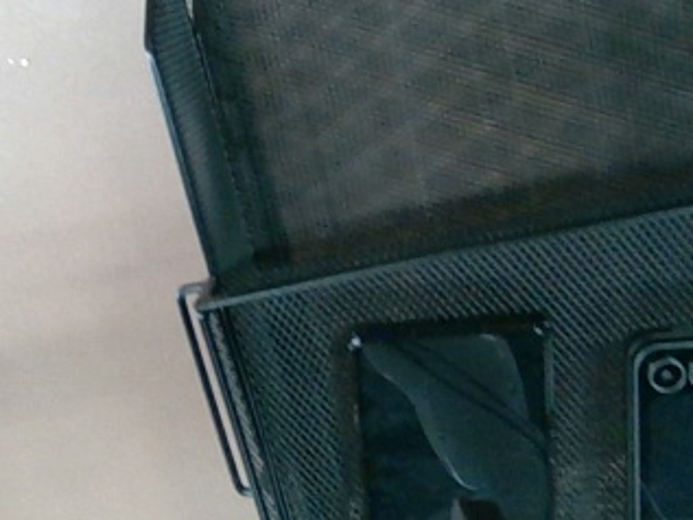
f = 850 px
<question>Say how far point [230, 302] is from point [99, 219]. (Unit: mm) A rough figure will do. Tell me briefly.</question>
<answer>Somewhere around 185 mm.</answer>
<question>Has point [230, 302] got more than 700 mm of space between it and the camera? Yes or no?</question>
<answer>no</answer>
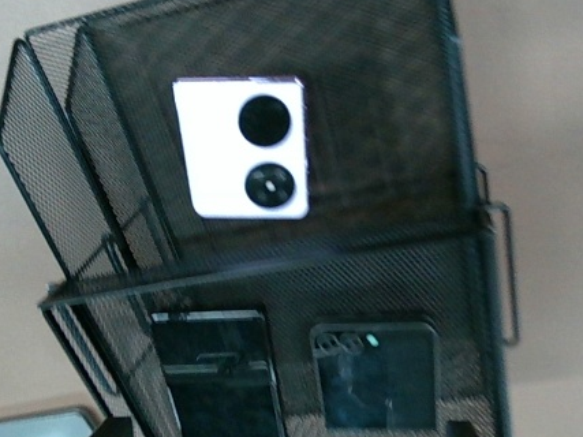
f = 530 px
<question>Say how far point [563, 90] is from point [281, 187]. (Unit: mm) A rough figure will do. Tell me briefly.</question>
<answer>Somewhere around 208 mm.</answer>
<question>Has point [231, 287] got more than 420 mm of space between it and the camera? Yes or no?</question>
<answer>no</answer>
